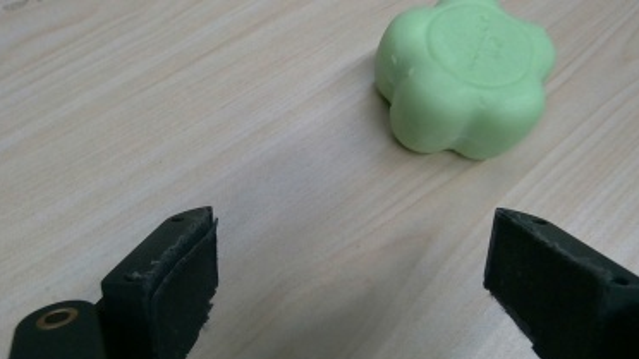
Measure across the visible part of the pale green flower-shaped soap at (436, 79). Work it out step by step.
True size: about 6.0 cm
Edges: (377, 79), (543, 79)
Apparent size = 543 - 377 = 166 px
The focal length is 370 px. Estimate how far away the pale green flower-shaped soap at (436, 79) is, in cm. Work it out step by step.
Depth = focal length * true size / apparent size = 370 * 6.0 / 166 = 13.4 cm
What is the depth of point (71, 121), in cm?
14.9
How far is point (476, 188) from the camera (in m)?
0.150
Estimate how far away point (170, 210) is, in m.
0.139
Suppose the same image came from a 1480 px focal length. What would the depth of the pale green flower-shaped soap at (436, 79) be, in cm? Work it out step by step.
Depth = focal length * true size / apparent size = 1480 * 6.0 / 166 = 53.5 cm
